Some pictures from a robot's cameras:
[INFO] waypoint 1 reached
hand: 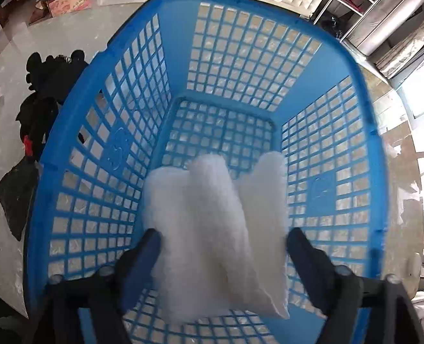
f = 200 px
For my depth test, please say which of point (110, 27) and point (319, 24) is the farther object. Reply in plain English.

Point (319, 24) is the farther one.

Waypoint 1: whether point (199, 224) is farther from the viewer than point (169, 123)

nope

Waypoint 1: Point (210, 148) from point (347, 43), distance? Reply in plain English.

About 71.9 inches.

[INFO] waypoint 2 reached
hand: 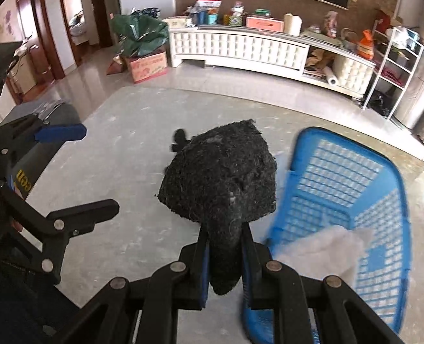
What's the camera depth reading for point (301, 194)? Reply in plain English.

I'd estimate 12.3 inches.

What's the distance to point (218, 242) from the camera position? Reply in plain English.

3.6 inches.

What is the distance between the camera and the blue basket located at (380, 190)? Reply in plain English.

Estimated at 8.1 inches.

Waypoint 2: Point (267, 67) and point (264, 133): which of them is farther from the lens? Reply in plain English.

Point (267, 67), it's more distant.

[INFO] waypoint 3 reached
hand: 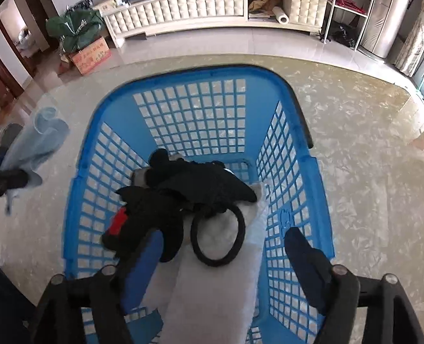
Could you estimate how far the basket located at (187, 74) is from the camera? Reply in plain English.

The depth is 6.2 inches.

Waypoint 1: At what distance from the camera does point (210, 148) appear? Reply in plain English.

It's 8.3 inches away.

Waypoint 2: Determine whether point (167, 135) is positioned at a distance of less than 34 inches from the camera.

yep

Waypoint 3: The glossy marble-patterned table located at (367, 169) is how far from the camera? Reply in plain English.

That's 9.5 inches.

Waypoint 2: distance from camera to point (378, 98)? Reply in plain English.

Close to 46.3 inches.

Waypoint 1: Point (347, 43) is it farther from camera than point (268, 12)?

yep

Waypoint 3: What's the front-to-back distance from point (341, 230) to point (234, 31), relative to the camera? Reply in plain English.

The gap is 39.8 inches.

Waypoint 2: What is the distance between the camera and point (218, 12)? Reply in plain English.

49.2 inches from the camera.

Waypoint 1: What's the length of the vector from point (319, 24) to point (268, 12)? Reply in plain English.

It's about 65.9 inches.

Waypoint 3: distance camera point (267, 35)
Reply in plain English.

Its depth is about 45.8 inches.

